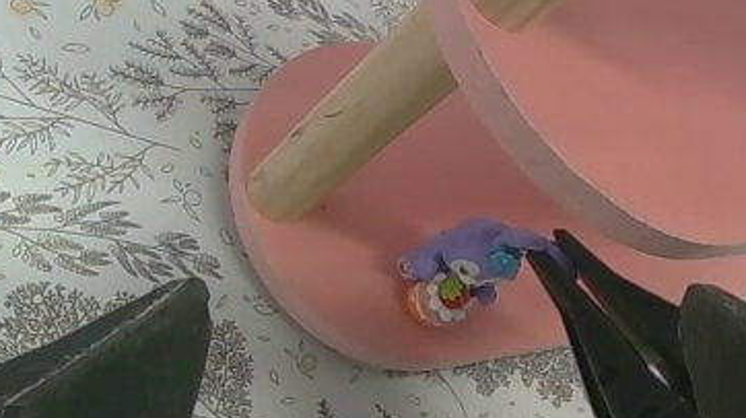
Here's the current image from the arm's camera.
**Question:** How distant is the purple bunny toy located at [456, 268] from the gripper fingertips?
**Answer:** Approximately 21.3cm.

